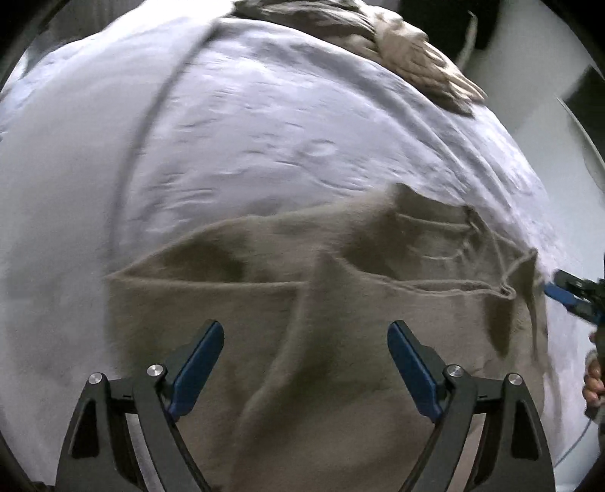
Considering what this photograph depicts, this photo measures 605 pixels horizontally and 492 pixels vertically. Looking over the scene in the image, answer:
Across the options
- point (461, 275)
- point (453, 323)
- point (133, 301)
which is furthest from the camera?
point (461, 275)

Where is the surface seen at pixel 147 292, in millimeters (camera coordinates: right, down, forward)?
(-97, 22, 119)

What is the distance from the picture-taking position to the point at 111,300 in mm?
109

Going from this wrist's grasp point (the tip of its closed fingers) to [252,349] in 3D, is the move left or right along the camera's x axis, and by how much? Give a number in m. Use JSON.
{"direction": "left", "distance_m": 0.030}

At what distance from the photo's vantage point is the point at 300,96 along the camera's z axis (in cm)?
21.4

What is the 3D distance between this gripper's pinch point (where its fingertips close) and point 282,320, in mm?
13

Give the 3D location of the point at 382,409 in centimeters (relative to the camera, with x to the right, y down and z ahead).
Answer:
(5.2, 10.2, 12.6)

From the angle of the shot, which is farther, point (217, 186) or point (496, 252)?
point (496, 252)

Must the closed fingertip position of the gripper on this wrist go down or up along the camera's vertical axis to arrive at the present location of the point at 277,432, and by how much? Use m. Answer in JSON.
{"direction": "down", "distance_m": 0.071}

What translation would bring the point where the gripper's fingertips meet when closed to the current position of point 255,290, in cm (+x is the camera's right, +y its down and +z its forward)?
(-3.0, -1.5, 0.7)

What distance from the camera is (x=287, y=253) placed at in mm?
148

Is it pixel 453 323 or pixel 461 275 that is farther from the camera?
pixel 461 275

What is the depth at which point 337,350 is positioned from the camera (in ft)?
0.445

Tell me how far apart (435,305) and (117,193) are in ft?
0.852

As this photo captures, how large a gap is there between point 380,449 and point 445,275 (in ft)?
0.497

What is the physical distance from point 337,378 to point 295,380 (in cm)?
2.6

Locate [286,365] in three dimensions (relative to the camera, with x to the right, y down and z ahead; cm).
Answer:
(-1.0, 6.4, 12.6)

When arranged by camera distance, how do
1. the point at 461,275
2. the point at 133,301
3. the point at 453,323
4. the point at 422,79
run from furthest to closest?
1. the point at 422,79
2. the point at 461,275
3. the point at 453,323
4. the point at 133,301

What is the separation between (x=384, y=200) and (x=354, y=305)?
0.080 m

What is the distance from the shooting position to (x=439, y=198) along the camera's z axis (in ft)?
0.666

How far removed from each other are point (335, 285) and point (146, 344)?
0.410 feet

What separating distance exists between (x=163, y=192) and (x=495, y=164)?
1.531ft

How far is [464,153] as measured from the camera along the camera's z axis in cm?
23.2

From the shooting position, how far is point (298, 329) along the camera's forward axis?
0.134 meters

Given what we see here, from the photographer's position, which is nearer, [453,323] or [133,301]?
[133,301]

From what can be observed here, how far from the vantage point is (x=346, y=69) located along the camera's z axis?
0.231 metres

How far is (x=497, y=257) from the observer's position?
206 mm
